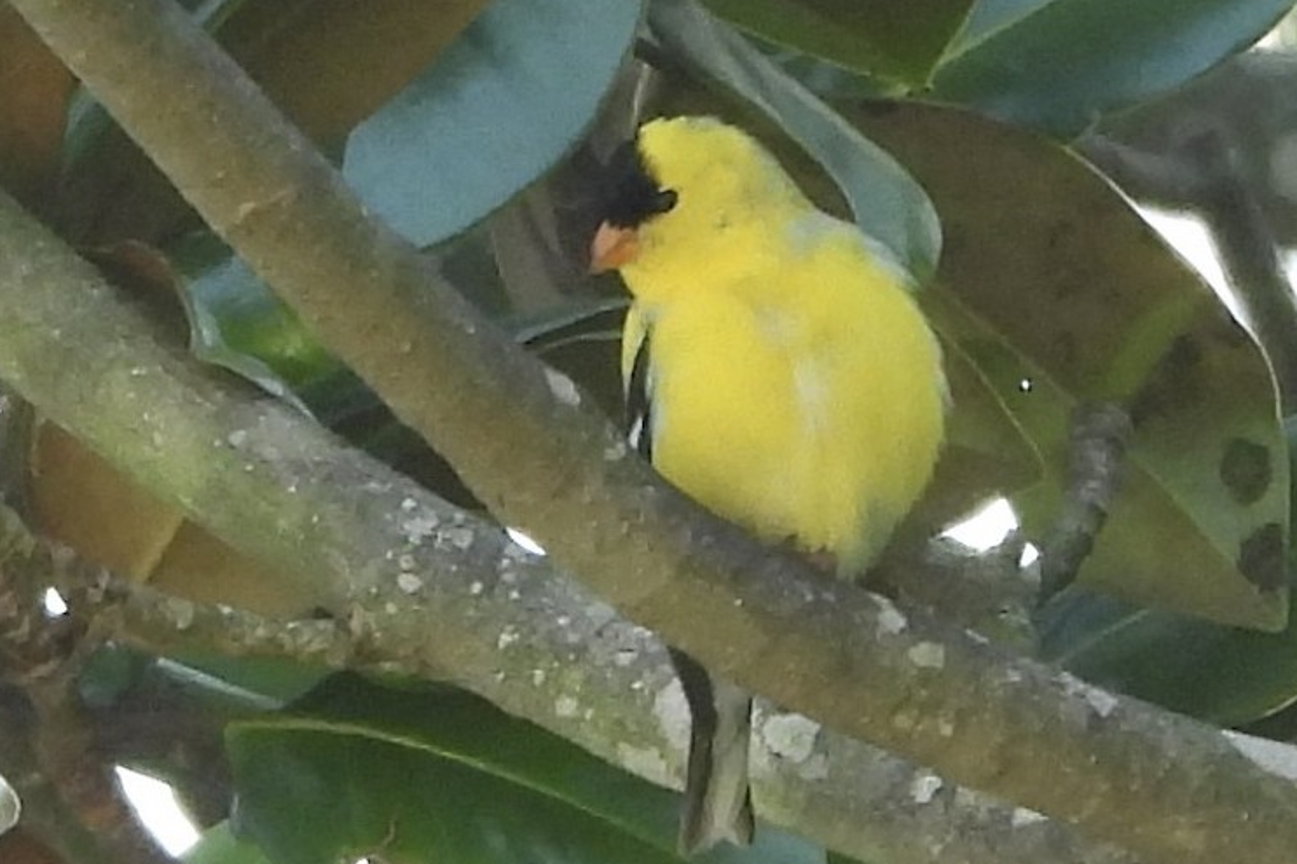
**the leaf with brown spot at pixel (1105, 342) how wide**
5.0 centimeters

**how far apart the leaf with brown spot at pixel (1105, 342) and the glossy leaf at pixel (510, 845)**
12.4 centimeters

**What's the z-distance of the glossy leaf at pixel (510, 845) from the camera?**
56.5 centimeters

